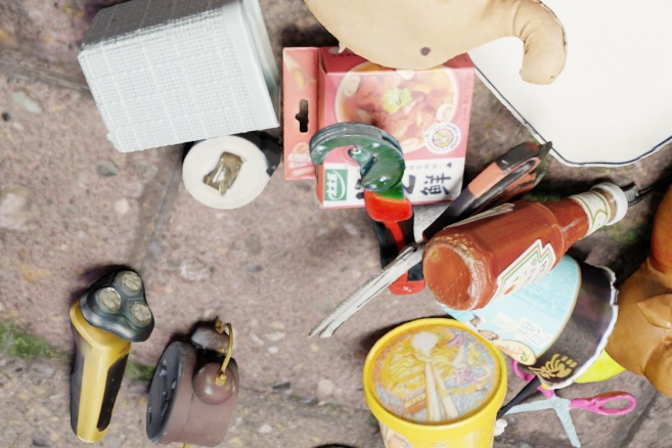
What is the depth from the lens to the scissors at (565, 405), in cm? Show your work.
Opposite edges: (506, 408), (634, 407)
Physical size parallel to the image plane ≈ 11.6 cm
Size in pixels = √((634 − 506)² + (408 − 407)²) = 128 px
Focal length ≈ 940 px
Distance from the camera = focal length × physical size / size in pixels = 940 × 11.6 / 128 = 85.2 cm
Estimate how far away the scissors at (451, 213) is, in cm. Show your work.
Opposite edges: (309, 335), (544, 143)
Physical size parallel to the image plane ≈ 22.7 cm
Size in pixels = √((544 − 309)² + (335 − 143)²) = 303 px
Distance from the camera = focal length × physical size / size in pixels = 940 × 22.7 / 303 = 70.4 cm
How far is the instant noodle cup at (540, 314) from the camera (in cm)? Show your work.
Opposite edges: (446, 307), (557, 388)
Physical size parallel to the image plane ≈ 11.2 cm
Size in pixels = √((557 − 446)² + (388 − 307)²) = 137 px
Distance from the camera = focal length × physical size / size in pixels = 940 × 11.2 / 137 = 76.8 cm
